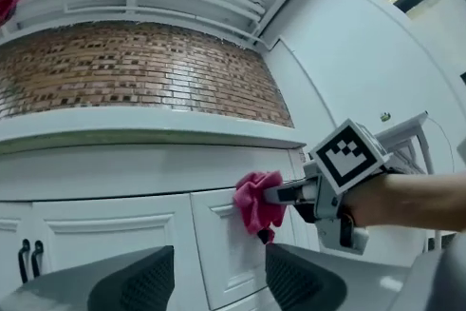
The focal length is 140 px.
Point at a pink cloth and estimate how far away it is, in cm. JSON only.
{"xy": [258, 214], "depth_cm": 24.5}
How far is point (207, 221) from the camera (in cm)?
24.7
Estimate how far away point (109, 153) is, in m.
0.22
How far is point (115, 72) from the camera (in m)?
0.74
